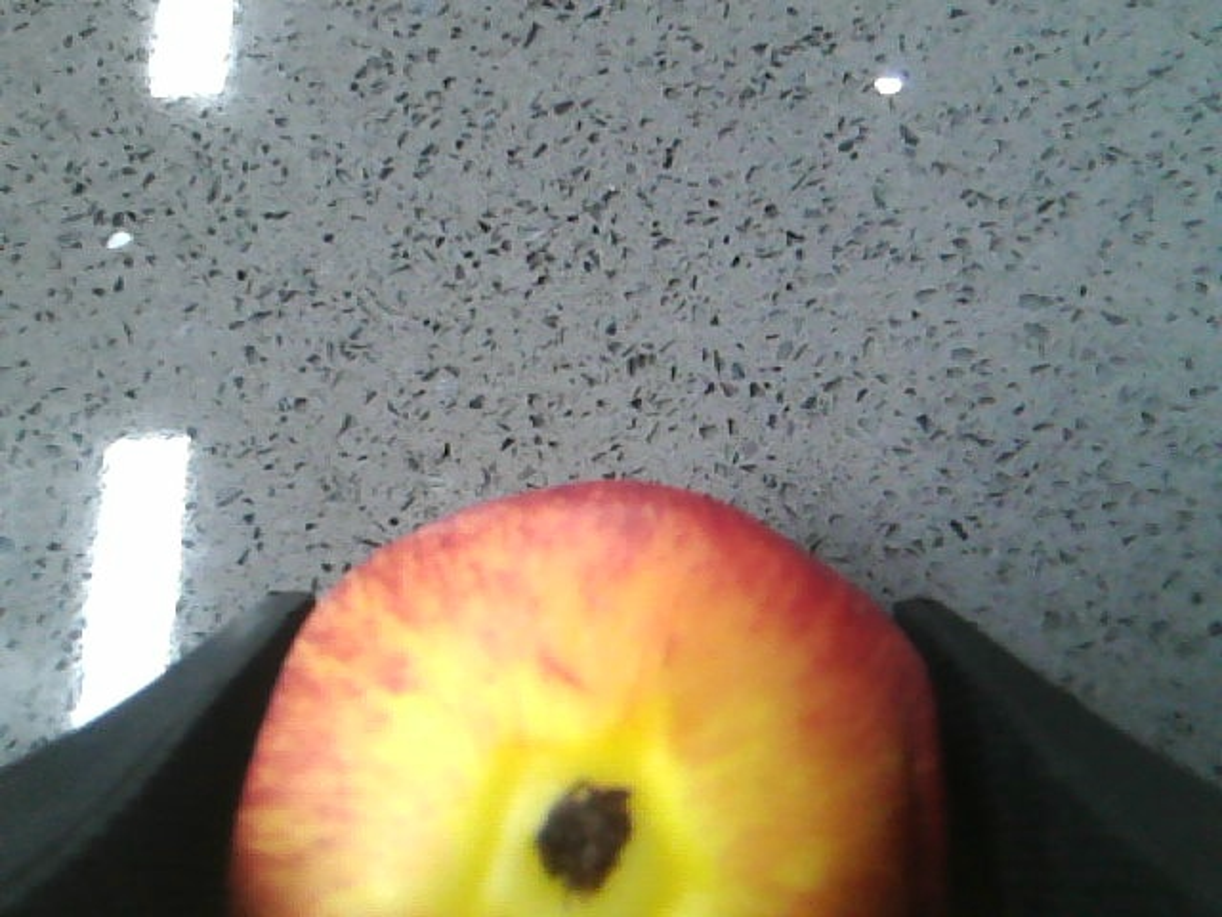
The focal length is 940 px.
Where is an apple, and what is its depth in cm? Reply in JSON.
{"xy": [587, 698], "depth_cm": 7.9}
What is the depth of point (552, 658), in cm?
8.0
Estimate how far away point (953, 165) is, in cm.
15.6
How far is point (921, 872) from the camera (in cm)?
8.3
